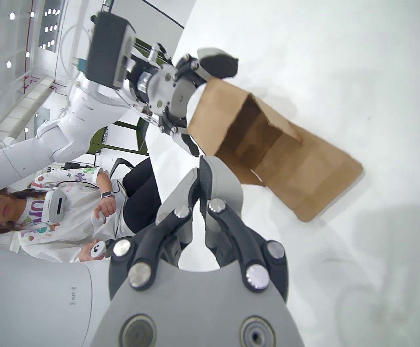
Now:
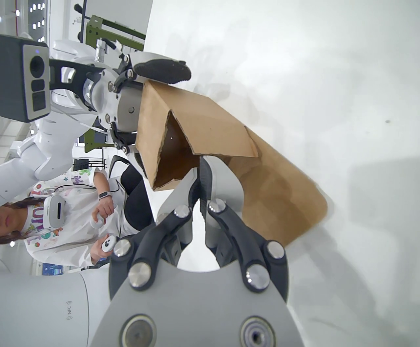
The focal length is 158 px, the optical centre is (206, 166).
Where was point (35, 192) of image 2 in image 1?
[36, 184]
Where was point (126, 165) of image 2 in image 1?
[129, 168]
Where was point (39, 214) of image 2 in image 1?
[37, 207]
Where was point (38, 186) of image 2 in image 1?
[40, 178]
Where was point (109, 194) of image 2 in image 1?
[112, 194]
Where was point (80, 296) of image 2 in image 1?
[85, 285]
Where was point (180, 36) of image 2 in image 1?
hidden
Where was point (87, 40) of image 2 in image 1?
hidden
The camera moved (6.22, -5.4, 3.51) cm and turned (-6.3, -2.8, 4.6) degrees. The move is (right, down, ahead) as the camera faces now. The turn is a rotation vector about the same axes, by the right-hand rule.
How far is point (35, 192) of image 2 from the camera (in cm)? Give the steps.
Match in image 1: (36, 184)
Lens distortion: too large to triangulate
Depth by eye ≈ 70.0 cm
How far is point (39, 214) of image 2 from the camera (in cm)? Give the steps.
Match in image 1: (37, 207)
Lens distortion: too large to triangulate
Depth by eye ≈ 66.3 cm
